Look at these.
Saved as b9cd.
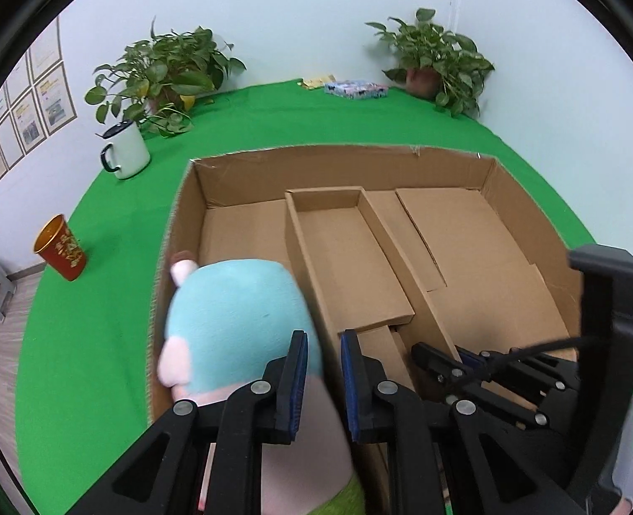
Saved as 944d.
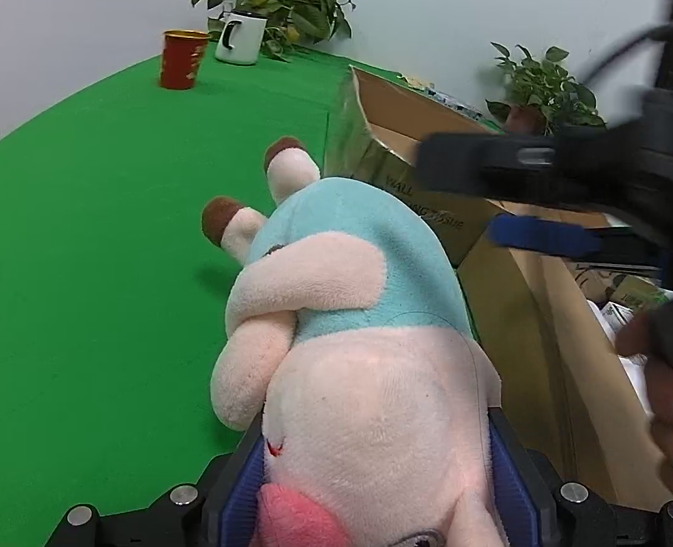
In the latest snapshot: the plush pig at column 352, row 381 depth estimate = 0.092 m
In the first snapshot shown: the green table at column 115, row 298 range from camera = 0.255 m
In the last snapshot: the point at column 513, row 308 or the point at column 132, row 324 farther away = the point at column 513, row 308
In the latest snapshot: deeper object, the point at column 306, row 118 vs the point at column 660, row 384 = the point at column 306, row 118
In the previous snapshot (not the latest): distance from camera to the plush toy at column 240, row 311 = 0.133 m
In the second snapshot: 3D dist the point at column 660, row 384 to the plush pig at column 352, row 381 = 0.112 m
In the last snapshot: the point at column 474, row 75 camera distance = 1.267 m
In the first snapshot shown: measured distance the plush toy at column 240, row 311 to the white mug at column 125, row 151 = 0.498 m
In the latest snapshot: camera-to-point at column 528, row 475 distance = 0.075 m
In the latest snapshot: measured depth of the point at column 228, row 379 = 0.123 m
